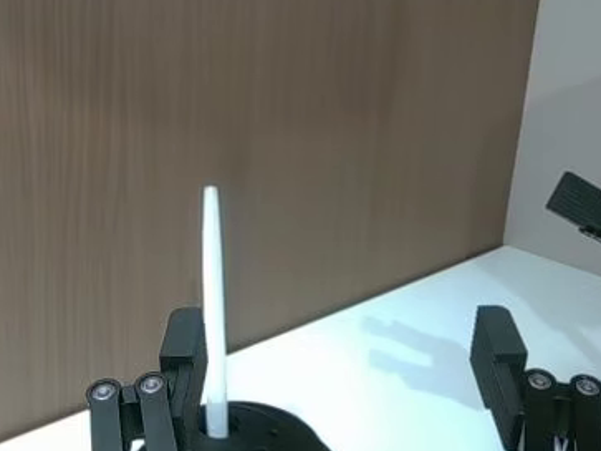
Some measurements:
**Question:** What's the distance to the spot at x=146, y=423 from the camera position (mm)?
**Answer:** 147mm

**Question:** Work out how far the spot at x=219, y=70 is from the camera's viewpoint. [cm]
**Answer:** 46.1cm

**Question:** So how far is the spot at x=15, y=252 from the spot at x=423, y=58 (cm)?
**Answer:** 42.2cm

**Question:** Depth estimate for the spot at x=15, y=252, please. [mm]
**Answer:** 397mm

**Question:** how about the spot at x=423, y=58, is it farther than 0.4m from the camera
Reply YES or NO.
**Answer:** YES

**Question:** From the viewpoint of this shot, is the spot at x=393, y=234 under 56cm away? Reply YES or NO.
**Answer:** NO

